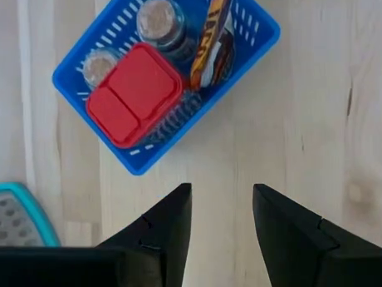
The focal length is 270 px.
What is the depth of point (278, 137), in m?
0.243
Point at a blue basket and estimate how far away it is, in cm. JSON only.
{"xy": [262, 37], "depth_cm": 20.1}
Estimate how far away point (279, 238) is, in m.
0.080
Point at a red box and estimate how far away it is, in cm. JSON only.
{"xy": [133, 94], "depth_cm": 17.8}
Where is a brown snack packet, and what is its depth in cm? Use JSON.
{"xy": [211, 37], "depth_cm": 16.9}
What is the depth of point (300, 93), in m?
0.236
